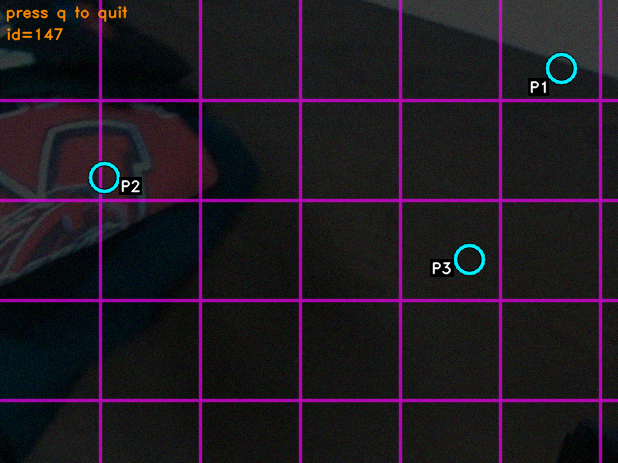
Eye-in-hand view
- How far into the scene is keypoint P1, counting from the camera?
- That's 65.6 cm.
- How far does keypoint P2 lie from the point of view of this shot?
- It's roughly 31.8 cm from the lens.
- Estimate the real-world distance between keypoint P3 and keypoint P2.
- Around 31.4 cm.
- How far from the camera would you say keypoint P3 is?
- Its depth is about 49.9 cm.
